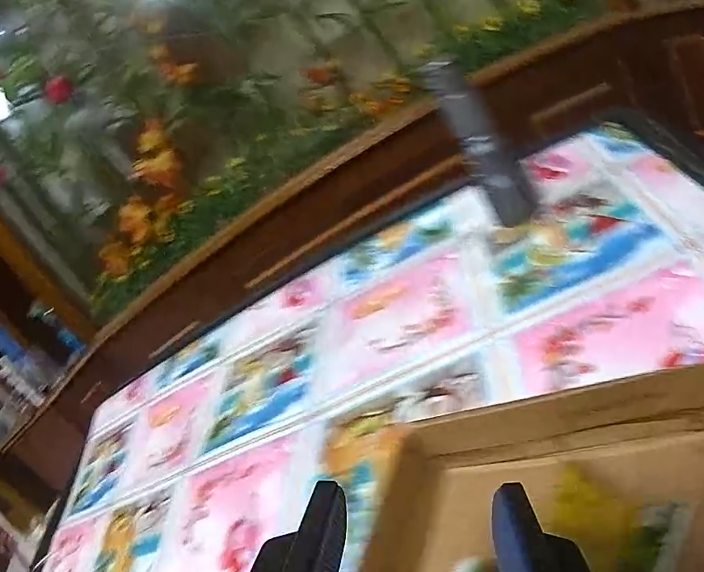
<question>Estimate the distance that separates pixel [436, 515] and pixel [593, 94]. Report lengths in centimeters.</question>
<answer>Around 118.5 centimeters.</answer>
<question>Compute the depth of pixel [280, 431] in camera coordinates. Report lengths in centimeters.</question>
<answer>Pixel [280, 431] sits about 36.9 centimeters away.</answer>
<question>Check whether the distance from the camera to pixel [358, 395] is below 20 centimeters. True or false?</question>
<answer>False.</answer>
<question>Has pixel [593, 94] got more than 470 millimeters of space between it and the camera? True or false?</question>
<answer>True.</answer>
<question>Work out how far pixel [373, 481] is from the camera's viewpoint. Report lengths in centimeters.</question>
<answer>Approximately 27.0 centimeters.</answer>
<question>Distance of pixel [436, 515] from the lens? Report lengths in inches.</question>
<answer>I'd estimate 8.8 inches.</answer>
